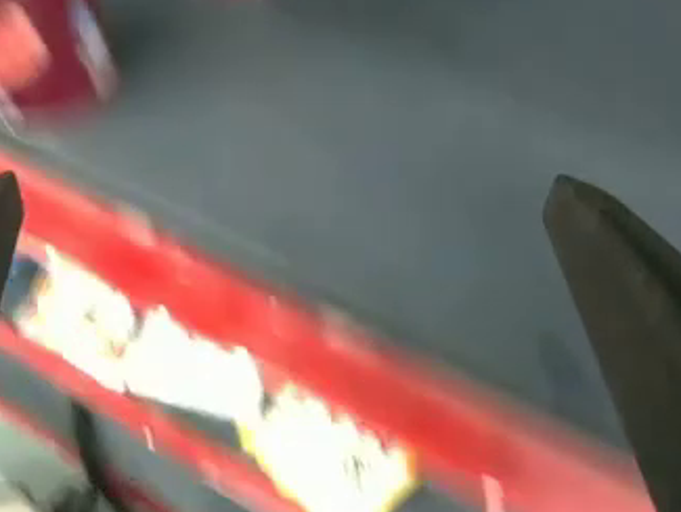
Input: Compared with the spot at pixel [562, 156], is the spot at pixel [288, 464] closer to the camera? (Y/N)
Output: N
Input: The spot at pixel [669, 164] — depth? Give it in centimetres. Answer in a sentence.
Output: It's 31.3 centimeters away.
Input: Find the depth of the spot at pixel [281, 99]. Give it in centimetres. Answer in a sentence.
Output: The camera is 31.3 centimeters from the spot at pixel [281, 99].
